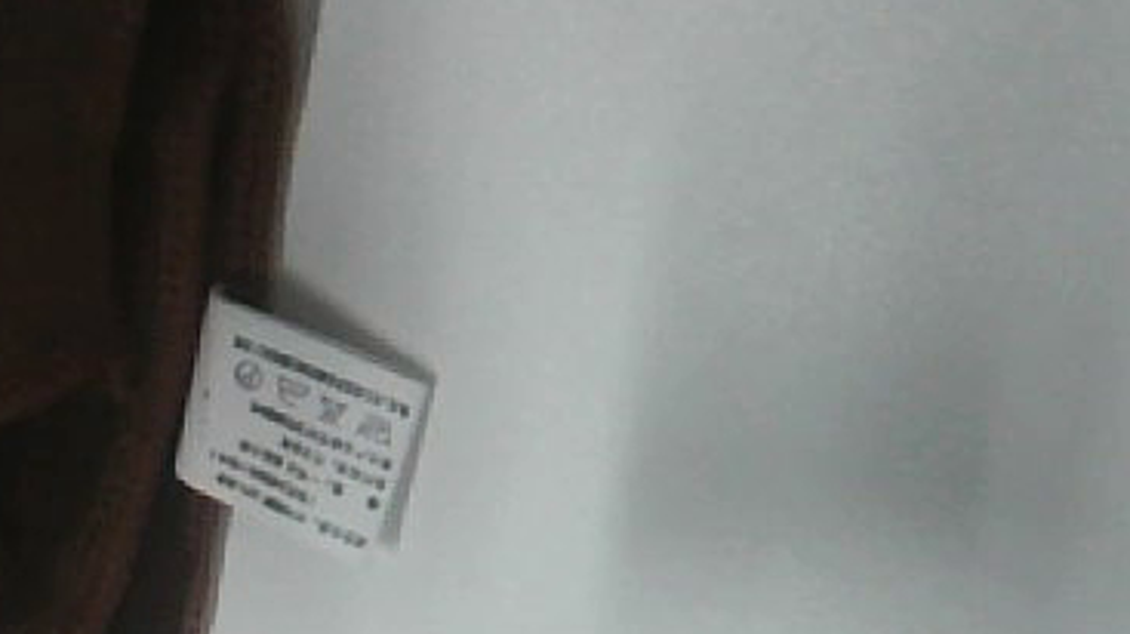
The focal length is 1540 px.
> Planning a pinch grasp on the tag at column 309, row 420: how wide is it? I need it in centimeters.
about 3.0 cm
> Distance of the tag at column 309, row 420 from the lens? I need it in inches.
about 7.4 in
